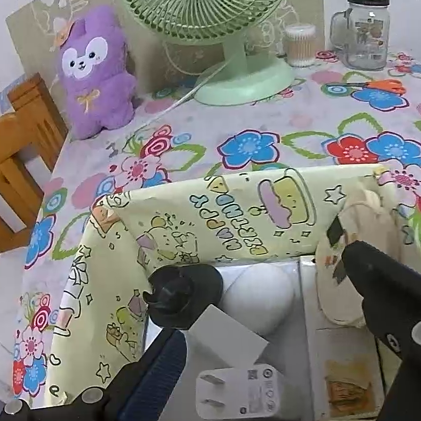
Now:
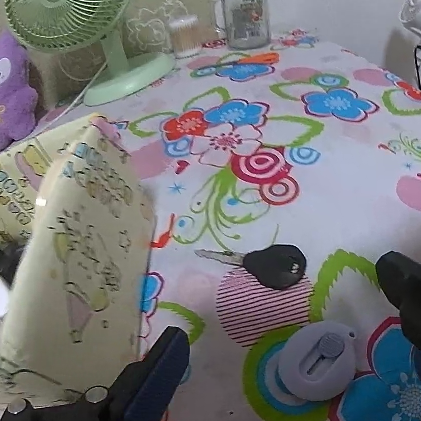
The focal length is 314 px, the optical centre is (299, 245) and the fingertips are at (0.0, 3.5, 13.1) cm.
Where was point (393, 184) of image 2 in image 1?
out of view
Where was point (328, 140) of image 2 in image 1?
out of view
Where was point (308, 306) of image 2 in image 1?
out of view
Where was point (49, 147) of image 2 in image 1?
[310, 181]
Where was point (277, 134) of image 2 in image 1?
out of view
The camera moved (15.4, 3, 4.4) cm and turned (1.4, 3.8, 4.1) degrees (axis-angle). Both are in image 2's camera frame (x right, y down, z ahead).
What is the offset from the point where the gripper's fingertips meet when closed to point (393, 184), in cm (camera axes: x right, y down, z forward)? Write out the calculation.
Match in image 1: out of view, so can't triangulate
Estimated depth ≈ 23.5 cm
Right of the camera ≈ 7.3 cm
Down from the camera ≈ -4.8 cm
From the fingertips = (right, down, depth) - fingertips = (7.3, -4.8, 23.5) - (0.0, 3.5, 13.1) = (7.3, -8.3, 10.4) cm
Would the fingertips close on that exact spot? no
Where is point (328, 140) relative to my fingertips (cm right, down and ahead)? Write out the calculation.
Match in image 1: out of view, so can't triangulate
Estimated depth ≈ 27.2 cm
Right of the camera ≈ 2.6 cm
Down from the camera ≈ -9.5 cm
From the fingertips = (right, down, depth) - fingertips = (2.6, -9.5, 27.2) - (0.0, 3.5, 13.1) = (2.6, -13.0, 14.1) cm
Would the fingertips close on that exact spot? no
